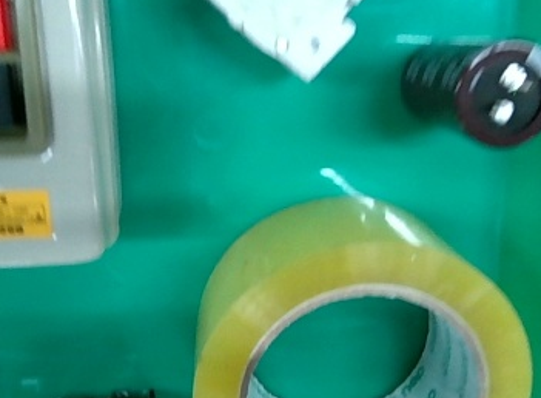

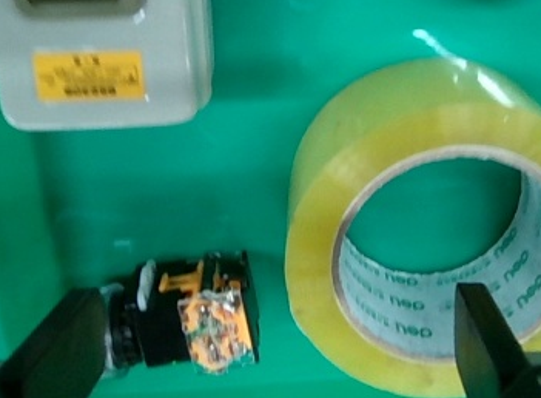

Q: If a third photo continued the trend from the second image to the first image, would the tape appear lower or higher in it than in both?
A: lower
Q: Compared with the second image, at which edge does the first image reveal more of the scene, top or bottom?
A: top
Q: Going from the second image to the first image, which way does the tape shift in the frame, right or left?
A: left
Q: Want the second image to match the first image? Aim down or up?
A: up
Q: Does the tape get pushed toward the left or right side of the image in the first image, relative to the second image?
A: left
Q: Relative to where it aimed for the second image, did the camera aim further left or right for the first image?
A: right
